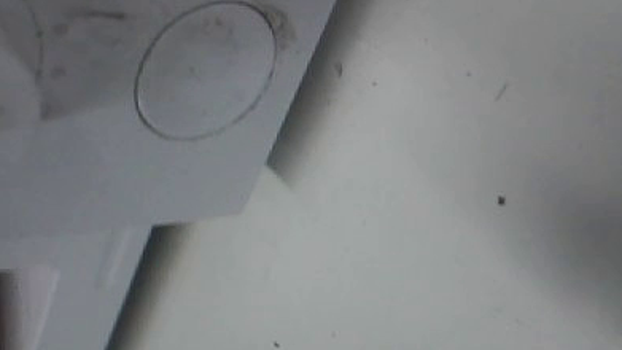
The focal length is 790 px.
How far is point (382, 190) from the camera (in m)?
0.200
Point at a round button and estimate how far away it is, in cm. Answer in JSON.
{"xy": [207, 69], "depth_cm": 17.3}
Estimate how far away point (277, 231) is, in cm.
23.6
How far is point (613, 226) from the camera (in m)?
0.154
